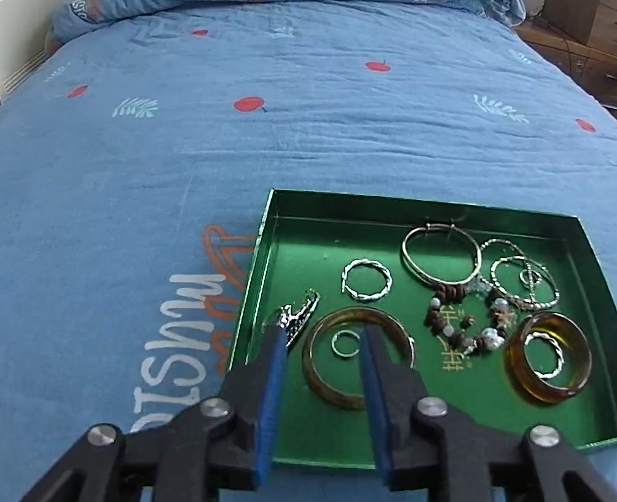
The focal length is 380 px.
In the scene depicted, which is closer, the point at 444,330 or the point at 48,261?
the point at 444,330

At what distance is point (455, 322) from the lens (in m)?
0.272

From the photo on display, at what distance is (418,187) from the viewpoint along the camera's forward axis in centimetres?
37.6

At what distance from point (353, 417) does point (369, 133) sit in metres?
0.338

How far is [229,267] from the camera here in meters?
0.311

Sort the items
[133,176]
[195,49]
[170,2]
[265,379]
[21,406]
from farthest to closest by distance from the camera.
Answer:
[170,2] → [195,49] → [133,176] → [21,406] → [265,379]

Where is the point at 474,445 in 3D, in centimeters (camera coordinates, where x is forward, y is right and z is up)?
(6.3, 3.3, -3.9)

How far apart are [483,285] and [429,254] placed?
0.181ft

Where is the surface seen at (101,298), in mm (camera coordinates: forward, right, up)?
(290, -179, -42)

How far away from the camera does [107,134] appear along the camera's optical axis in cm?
46.2

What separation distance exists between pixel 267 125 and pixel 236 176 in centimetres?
11.0

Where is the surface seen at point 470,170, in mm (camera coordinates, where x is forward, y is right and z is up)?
(405, 188, 93)

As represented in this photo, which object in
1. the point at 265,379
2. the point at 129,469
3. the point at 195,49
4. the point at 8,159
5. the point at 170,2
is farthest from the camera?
the point at 170,2

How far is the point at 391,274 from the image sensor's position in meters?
0.305

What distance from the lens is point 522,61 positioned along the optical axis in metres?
0.708

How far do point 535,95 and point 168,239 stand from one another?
0.665m

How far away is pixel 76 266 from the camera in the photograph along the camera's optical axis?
0.313 metres

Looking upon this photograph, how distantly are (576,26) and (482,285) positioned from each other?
5.537 feet

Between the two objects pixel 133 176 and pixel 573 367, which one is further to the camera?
pixel 133 176

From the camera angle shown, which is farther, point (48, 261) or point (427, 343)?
point (48, 261)

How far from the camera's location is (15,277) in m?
0.305

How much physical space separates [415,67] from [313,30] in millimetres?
271

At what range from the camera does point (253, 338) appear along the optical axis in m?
0.264
